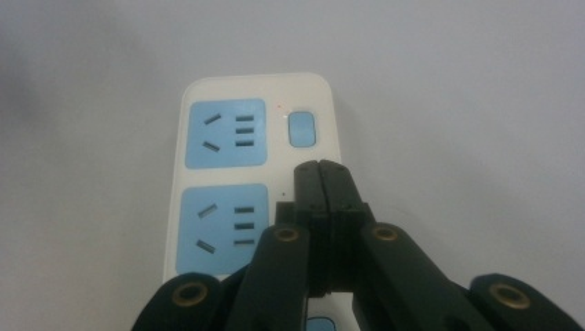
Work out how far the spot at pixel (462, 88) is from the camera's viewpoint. 17.7 cm from the camera.
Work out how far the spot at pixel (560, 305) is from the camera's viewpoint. 13.0 cm from the camera.
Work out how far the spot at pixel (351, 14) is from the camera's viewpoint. 20.1 cm from the camera.
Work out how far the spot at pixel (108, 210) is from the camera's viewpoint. 14.7 cm from the camera.
